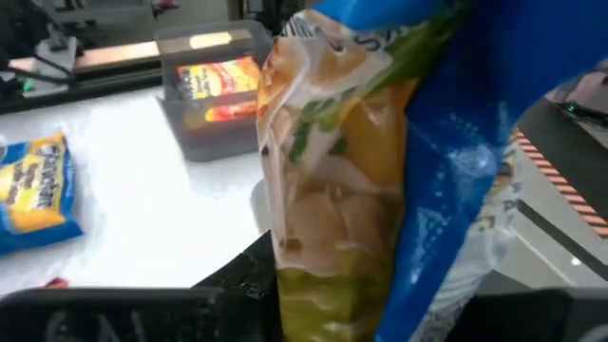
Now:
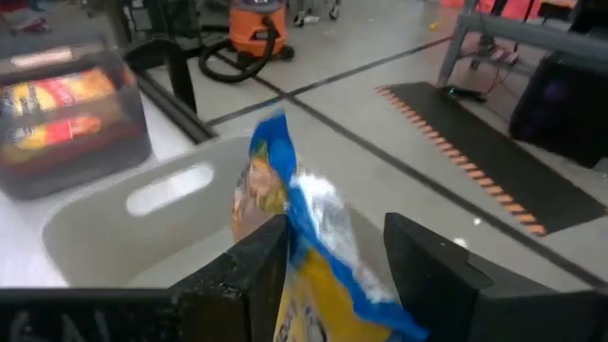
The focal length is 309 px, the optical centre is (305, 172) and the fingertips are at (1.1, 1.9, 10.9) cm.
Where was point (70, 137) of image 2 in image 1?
[231, 114]
